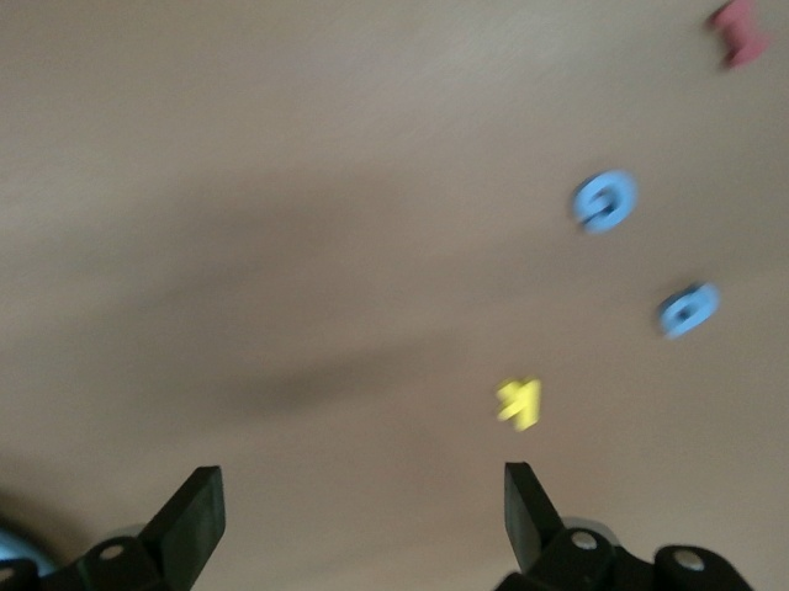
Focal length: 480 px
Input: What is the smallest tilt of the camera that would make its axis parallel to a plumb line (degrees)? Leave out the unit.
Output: 19
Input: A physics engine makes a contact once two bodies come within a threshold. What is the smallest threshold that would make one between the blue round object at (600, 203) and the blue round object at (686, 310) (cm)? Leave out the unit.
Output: 6.5
